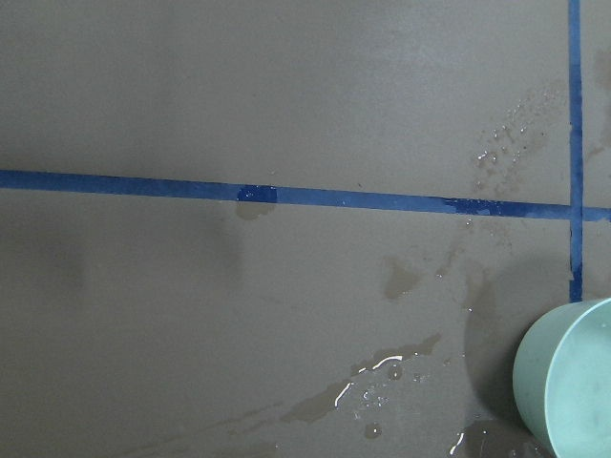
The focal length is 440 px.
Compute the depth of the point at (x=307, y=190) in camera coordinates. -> 0.266 m, roughly.
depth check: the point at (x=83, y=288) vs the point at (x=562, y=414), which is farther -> The point at (x=562, y=414) is the more distant one.
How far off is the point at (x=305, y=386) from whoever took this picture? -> It's 0.261 m away.
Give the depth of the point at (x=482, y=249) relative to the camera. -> Estimated at 0.288 m.
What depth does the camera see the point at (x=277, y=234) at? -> 0.261 m, roughly.
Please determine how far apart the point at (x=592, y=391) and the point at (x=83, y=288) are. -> About 0.318 m apart.
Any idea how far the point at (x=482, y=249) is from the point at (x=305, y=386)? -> Somewhere around 0.142 m.
